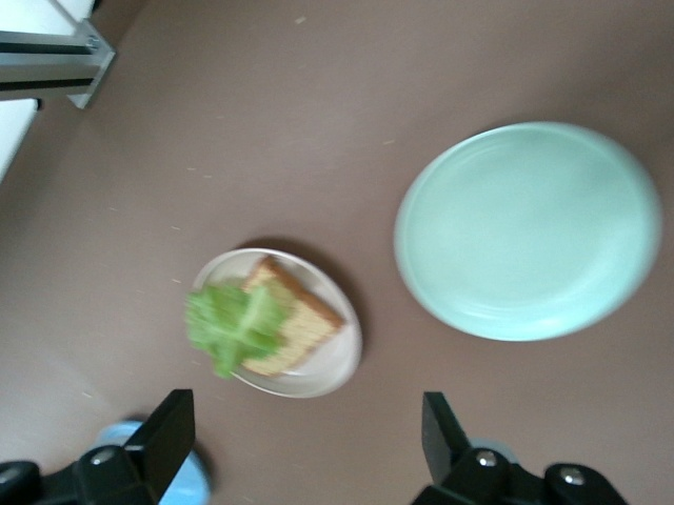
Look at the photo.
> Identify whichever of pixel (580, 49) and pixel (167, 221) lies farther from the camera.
My answer is pixel (167, 221).
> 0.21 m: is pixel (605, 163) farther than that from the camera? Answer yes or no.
Yes.
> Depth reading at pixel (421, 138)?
Around 0.353 m.
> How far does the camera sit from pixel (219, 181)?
Around 0.427 m.
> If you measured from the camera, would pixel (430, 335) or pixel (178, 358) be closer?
Pixel (430, 335) is closer to the camera.
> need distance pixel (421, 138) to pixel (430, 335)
Straight line: 0.206 m.
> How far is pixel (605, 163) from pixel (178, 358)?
Around 0.540 m, point to point.
